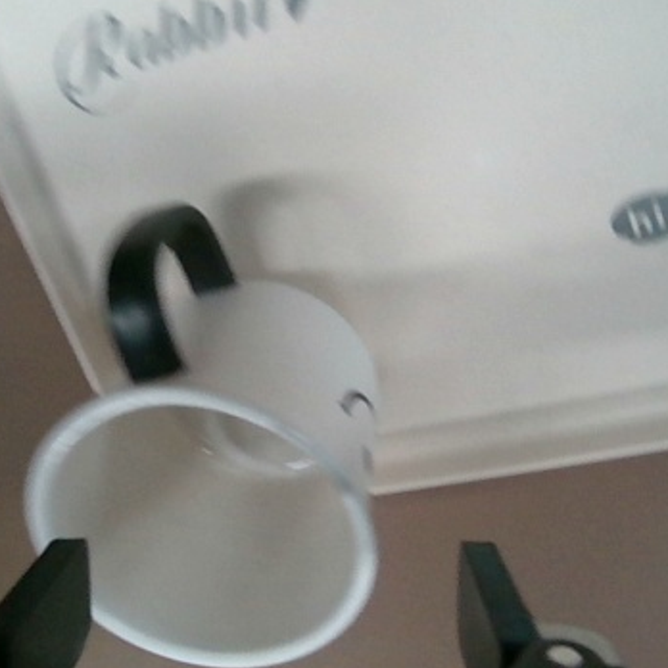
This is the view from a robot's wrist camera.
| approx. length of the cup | 0.119 m. |
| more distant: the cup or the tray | The cup. |
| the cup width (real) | 0.071 m. |
